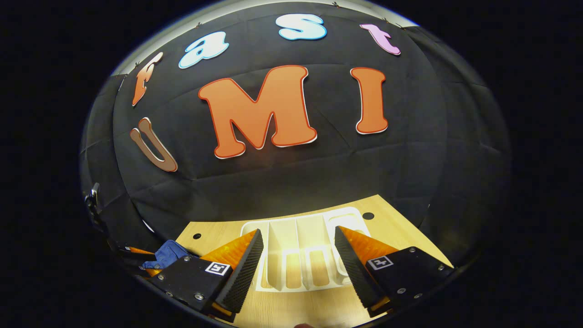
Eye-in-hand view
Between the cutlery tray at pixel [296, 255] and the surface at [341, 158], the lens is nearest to the cutlery tray at pixel [296, 255].
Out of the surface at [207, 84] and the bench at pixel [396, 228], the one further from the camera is the bench at pixel [396, 228].
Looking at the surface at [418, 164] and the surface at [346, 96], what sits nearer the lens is the surface at [346, 96].
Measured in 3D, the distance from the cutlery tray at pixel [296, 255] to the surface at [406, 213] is 0.81 m.
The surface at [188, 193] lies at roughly 0.55 m from the camera.
